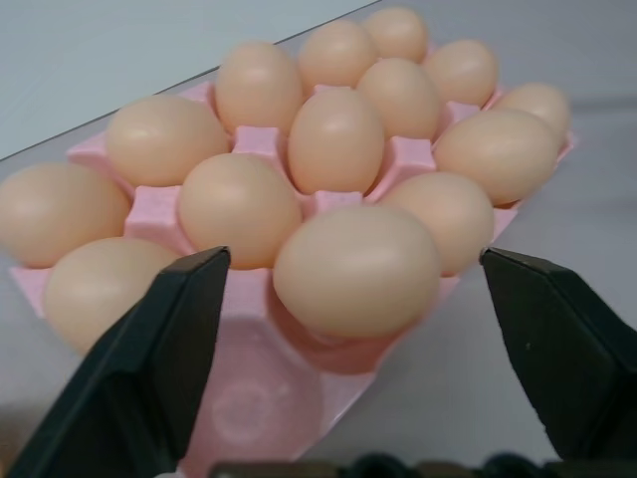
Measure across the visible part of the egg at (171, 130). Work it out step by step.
Actual span ~ 4.3 cm
Edge pixels: (116, 169), (208, 106)
Span in pixels = sqrt((208 - 116)**2 + (169 - 106)**2) = 112 px
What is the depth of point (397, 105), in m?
0.166
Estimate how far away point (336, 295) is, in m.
0.101
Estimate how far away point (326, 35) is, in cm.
18.5
